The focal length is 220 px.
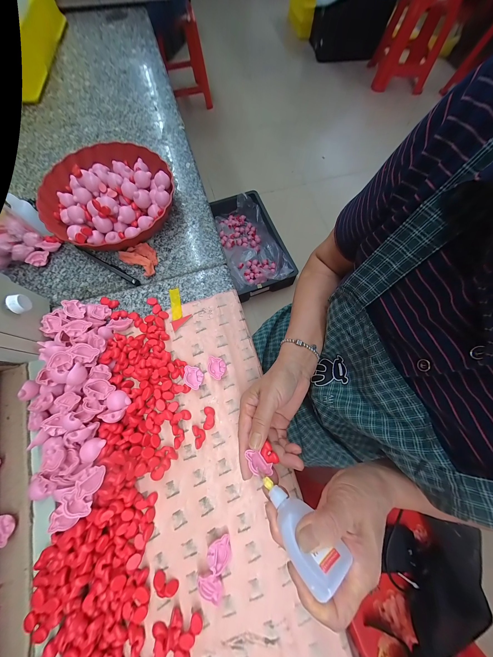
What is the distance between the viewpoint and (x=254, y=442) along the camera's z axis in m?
0.251

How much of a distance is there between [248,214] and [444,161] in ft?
4.317

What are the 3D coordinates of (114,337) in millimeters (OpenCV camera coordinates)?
(-216, 15, 355)

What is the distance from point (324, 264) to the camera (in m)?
0.346

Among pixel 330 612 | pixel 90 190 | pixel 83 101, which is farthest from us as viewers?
pixel 83 101

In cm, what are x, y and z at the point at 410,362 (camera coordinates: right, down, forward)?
(15.8, 3.3, 21.0)

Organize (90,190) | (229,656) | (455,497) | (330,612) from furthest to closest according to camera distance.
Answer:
(90,190) > (229,656) > (455,497) > (330,612)

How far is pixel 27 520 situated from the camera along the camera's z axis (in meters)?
0.278

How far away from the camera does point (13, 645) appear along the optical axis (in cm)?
24.5

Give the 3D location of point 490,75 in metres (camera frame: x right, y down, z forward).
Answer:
(0.158, -0.164, 0.141)

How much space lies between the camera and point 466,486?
0.182 m

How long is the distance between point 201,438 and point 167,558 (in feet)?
0.478

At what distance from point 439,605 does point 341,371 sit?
0.558 meters

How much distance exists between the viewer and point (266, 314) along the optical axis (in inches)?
47.25

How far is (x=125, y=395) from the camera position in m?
0.311

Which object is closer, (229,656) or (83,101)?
(229,656)

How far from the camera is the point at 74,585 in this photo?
0.245 metres

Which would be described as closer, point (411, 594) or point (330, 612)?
point (330, 612)

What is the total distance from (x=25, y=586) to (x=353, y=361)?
1.575ft

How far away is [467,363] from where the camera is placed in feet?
0.552

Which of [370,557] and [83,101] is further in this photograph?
[83,101]

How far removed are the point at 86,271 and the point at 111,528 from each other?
0.415 meters

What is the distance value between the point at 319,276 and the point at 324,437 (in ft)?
0.920
